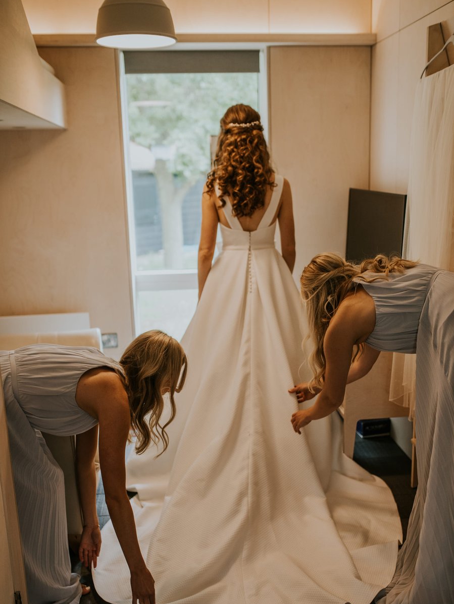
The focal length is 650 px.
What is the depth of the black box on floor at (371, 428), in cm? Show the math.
Edges: (356, 429), (391, 427)
Physical size ~ 21.7 cm
Apparent size = sqrt((391 - 356)**2 + (429 - 427)**2) = 35 px
Depth = focal length * physical size / apparent size = 650 * 21.7 / 35 = 403.0 cm
